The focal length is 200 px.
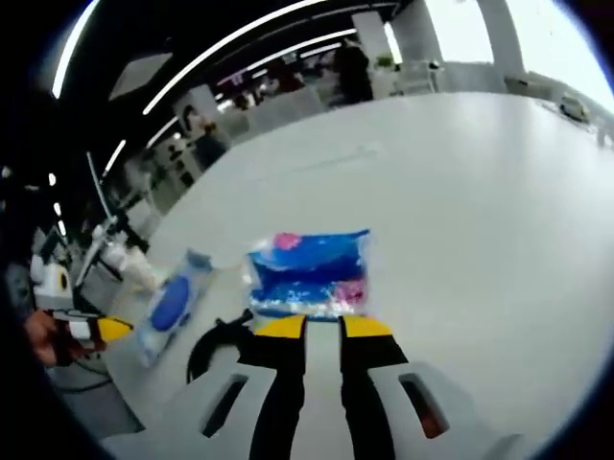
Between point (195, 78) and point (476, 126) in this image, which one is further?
point (195, 78)

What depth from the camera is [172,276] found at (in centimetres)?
30.0

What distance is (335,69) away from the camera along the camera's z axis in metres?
2.049

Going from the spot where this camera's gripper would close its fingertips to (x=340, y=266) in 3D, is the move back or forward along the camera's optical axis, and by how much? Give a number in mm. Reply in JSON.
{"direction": "forward", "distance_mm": 58}

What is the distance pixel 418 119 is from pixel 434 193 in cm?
35.9

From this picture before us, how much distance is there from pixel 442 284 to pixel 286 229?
8.53 inches

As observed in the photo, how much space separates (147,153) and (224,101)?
2055mm

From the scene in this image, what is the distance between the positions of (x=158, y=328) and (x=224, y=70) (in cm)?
394.4

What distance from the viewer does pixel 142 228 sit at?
1.334m

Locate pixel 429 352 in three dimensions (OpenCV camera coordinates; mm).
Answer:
(88, 98, 117)

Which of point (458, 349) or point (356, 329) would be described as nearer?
point (356, 329)

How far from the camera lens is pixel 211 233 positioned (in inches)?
14.73

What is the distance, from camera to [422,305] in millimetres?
149

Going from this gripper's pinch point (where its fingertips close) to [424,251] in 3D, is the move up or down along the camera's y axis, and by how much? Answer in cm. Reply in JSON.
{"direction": "up", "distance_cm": 2.9}

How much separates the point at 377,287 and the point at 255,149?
75.0cm

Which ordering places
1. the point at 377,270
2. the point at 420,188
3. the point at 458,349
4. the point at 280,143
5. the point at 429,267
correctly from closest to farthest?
1. the point at 458,349
2. the point at 429,267
3. the point at 377,270
4. the point at 420,188
5. the point at 280,143

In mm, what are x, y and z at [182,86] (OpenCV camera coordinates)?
(-2591, -2705, 2624)

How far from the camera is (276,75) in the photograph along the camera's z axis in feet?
8.432

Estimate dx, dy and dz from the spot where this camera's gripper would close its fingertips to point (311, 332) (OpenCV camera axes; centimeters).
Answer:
(-1.6, 4.2, 4.0)

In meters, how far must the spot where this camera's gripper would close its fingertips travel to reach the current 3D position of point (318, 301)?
0.061

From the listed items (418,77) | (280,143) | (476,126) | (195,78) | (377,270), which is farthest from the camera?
(195,78)

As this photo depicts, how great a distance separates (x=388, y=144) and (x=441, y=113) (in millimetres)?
282

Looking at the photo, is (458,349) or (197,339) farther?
(197,339)

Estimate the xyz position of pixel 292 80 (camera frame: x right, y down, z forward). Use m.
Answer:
(-0.371, -2.269, 2.573)

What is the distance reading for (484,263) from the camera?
14.6 centimetres

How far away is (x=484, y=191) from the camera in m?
0.206

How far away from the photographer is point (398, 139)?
1.296ft
